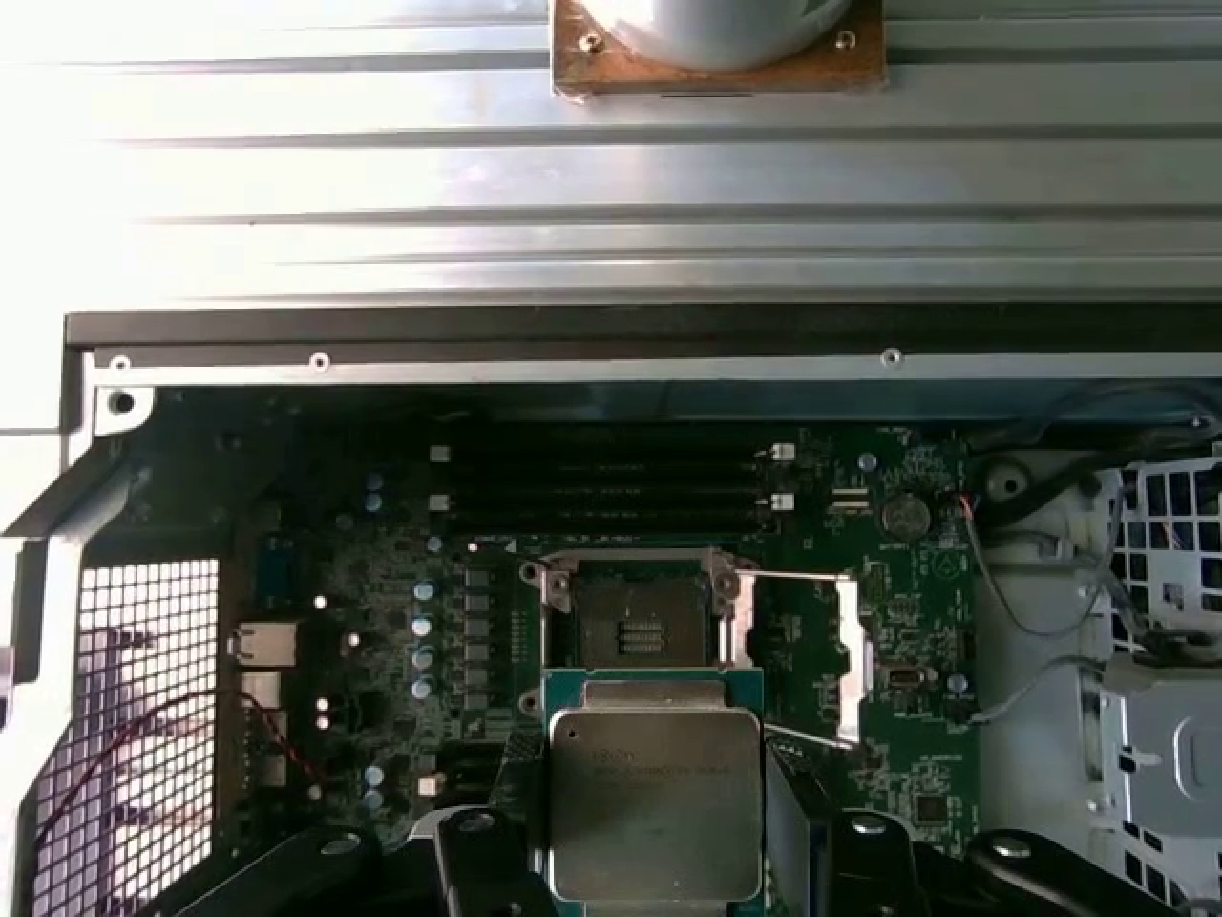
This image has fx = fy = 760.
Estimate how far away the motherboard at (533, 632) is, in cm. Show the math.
True size: about 28.2 cm
Opposite edges: (298, 628), (972, 640)
Size in the image = sqrt((972 - 298)^2 + (640 - 628)^2) = 674 px
Depth = focal length * true size / size in the image = 760 * 28.2 / 674 = 31.8 cm
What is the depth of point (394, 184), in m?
0.357
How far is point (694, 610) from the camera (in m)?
0.319
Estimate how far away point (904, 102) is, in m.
0.356
